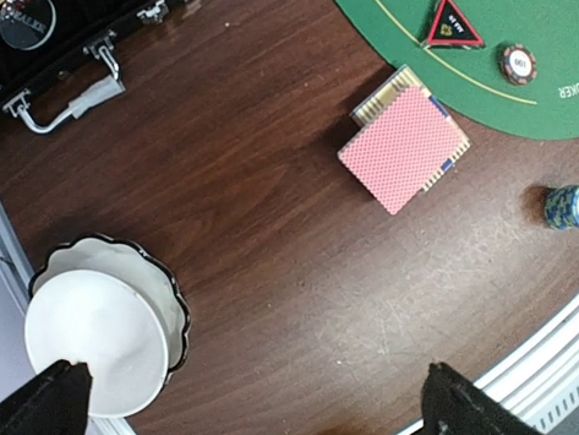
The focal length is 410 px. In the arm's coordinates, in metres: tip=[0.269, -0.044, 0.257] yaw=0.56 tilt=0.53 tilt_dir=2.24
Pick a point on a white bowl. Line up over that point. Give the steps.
White bowl: at (87, 317)
Spot straight below the gripper: (268, 270)
Gap right in the image ≈ -0.132 m
Gap up in the image ≈ -0.033 m
Image right, in the arm's axes = (cos(yaw), sin(yaw)) = (cos(0.56), sin(0.56)) = (0.847, 0.531)
Image up, in the arm's axes = (-sin(yaw), cos(yaw)) = (-0.531, 0.847)
Move = gap right * image right + gap up * image up = -0.132 * (0.847, 0.531) + (-0.033) * (-0.531, 0.847) = (-0.094, -0.098) m
New position = tip + move = (0.269, -0.044) + (-0.094, -0.098) = (0.175, -0.142) m
Distance to move = sqrt((-0.094)^2 + (-0.098)^2) = 0.136 m
Lined up before the move (within 0.02 m)? 0.136 >= 0.02, so no
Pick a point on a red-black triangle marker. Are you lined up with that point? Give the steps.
Red-black triangle marker: at (452, 30)
Spot straight below the gripper: (268, 270)
Gap right in the image ≈ 0.172 m
Gap up in the image ≈ 0.216 m
Image right, in the arm's axes = (cos(yaw), sin(yaw)) = (cos(0.56), sin(0.56)) = (0.847, 0.531)
Image up, in the arm's axes = (-sin(yaw), cos(yaw)) = (-0.531, 0.847)
Move = gap right * image right + gap up * image up = 0.172 * (0.847, 0.531) + 0.216 * (-0.531, 0.847) = (0.031, 0.274) m
New position = tip + move = (0.269, -0.044) + (0.031, 0.274) = (0.300, 0.230) m
Distance to move = sqrt(0.031^2 + 0.274^2) = 0.276 m
Lined up (within 0.02 m)? 0.276 >= 0.02, so no
